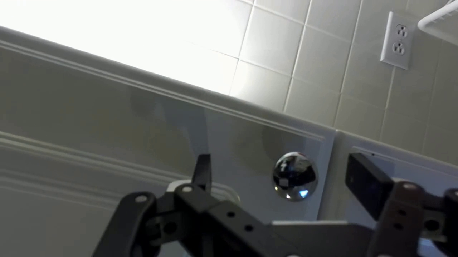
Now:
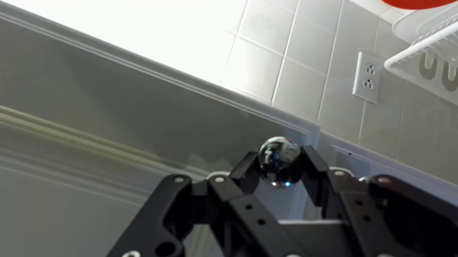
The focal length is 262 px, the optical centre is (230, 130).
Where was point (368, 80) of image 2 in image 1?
[398, 44]
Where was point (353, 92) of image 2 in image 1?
[381, 59]
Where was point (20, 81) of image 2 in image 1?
[43, 111]
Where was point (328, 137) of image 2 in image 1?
[350, 138]
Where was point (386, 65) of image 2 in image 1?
[420, 25]
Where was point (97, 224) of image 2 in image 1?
hidden
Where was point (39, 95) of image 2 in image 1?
[62, 124]
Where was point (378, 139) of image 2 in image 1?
[407, 108]
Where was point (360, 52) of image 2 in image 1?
[390, 12]
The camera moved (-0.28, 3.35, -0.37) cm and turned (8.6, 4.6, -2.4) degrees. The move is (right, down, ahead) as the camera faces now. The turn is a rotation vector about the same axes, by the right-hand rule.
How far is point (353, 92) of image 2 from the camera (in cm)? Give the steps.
In image 1: (381, 59)
Lens distortion: small
With the camera's turn undone = (381, 59) rotated by (-8.6, -4.6, 2.4) degrees = (353, 107)
Parallax in y = 107 - 92 = 15 px
Pixels from centre = 107 - 130 = -23 px
Depth = (focal length * move down - pixels from centre * move ahead) / parallax = (262 * 3.35 - (-23) * (-0.37)) / 15 = (877.7 - 8.51) / 15 = 869.19 / 15 = 57.9 cm
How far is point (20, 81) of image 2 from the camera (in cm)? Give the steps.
In image 1: (43, 111)
Lens distortion: small
With the camera's turn undone = (43, 111) rotated by (-8.6, -4.6, 2.4) degrees = (10, 142)
Parallax in y = 142 - 81 = 61 px
Pixels from centre = 142 - 130 = 12 px
Depth = (focal length * move down - pixels from centre * move ahead) / parallax = (262 * 3.35 - 12 * (-0.37)) / 61 = (877.7 - (-4.44)) / 61 = 882.14 / 61 = 14.5 cm
